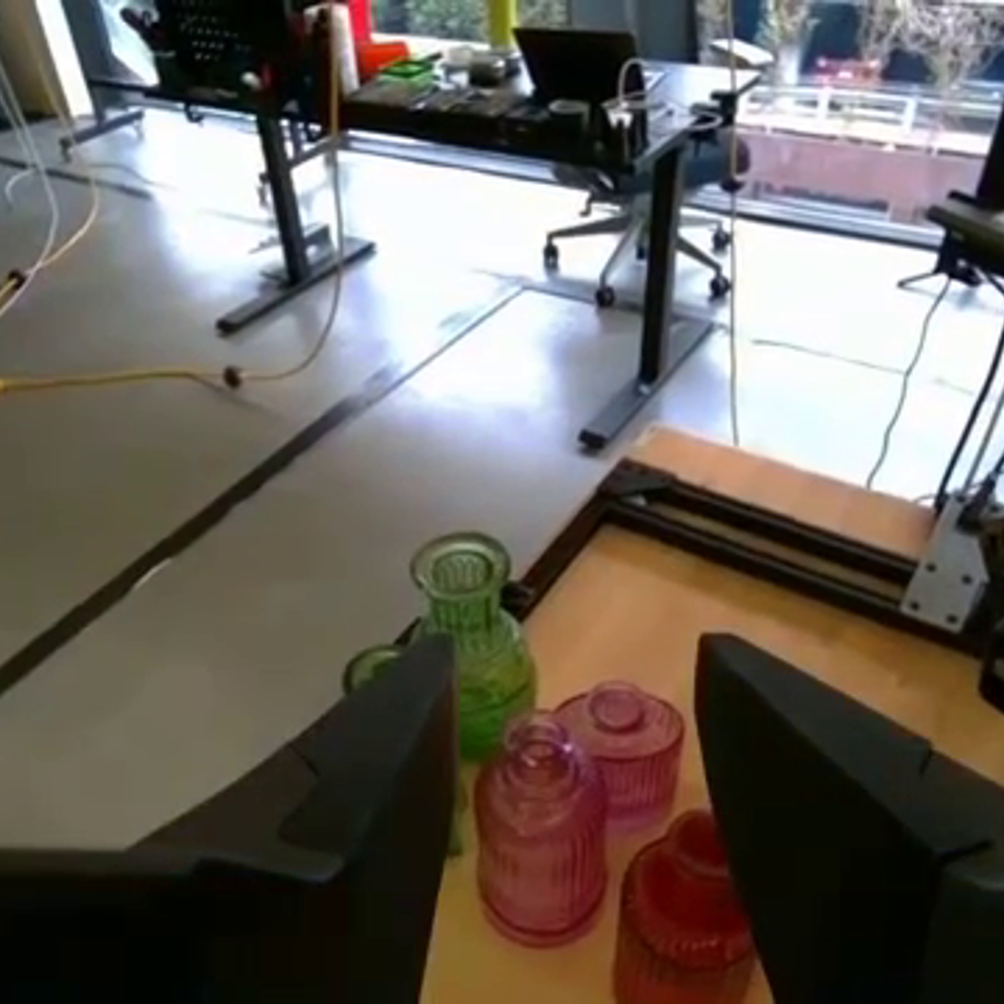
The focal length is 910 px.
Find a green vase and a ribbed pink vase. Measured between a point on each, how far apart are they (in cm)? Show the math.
Green vase: pixel (461, 561), depth ≈ 45.0 cm
Ribbed pink vase: pixel (542, 793), depth ≈ 38.4 cm
Offset across the image ≈ 10.1 cm
Depth offset = 45.0 − 38.4 = 6.6 cm
Total distance = √(offset across the image² + depth offset²) = √(10.1² + 6.6²) = 12.1 cm
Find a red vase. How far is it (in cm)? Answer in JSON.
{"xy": [684, 963], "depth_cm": 35.9}
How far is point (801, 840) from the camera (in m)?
0.078
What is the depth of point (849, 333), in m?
2.863
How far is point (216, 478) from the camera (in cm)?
237.9
